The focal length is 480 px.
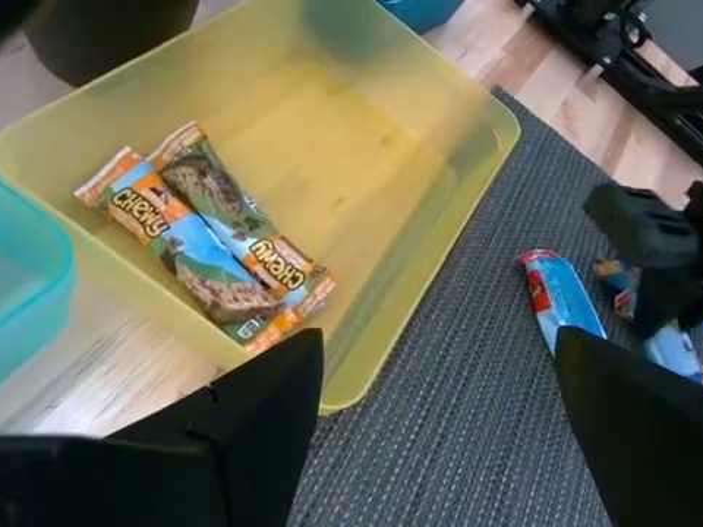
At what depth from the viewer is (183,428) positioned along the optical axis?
0.064 m

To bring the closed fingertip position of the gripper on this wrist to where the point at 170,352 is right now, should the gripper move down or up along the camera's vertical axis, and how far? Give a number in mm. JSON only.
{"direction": "down", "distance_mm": 26}

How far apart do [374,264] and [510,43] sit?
13.51 inches

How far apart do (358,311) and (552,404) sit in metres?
0.155

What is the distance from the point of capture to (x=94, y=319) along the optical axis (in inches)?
9.92

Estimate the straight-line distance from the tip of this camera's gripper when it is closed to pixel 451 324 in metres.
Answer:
0.221

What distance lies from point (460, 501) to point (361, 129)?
26.9 cm

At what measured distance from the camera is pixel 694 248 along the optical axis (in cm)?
22.0

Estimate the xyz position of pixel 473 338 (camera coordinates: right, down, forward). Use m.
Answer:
(0.085, 0.052, 0.322)

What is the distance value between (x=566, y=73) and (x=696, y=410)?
0.550 meters

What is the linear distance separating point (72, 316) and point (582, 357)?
0.800ft

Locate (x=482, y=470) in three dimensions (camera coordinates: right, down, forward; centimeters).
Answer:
(8.1, 12.8, 28.3)

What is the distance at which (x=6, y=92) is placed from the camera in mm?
291

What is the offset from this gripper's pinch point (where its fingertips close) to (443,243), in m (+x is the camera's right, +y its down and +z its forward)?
(0.034, -0.032, 0.173)

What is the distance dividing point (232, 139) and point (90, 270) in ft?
0.400

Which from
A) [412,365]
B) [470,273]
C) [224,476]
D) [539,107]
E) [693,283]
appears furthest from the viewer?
[539,107]

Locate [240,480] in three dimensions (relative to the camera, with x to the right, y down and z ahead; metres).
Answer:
(-0.015, 0.029, 0.065)

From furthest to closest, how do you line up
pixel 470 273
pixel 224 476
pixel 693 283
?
pixel 470 273
pixel 693 283
pixel 224 476

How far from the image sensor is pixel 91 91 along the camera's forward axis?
232 mm

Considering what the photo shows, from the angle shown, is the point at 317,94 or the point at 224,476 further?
the point at 317,94

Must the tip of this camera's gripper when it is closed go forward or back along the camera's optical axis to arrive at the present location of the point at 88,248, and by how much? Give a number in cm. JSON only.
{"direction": "forward", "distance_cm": 9.7}

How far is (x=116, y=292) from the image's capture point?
255 millimetres

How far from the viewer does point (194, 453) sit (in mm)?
57

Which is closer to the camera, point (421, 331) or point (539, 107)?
point (421, 331)

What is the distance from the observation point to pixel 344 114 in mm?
371

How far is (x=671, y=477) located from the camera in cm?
6.4

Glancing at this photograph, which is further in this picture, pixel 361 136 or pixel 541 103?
pixel 541 103
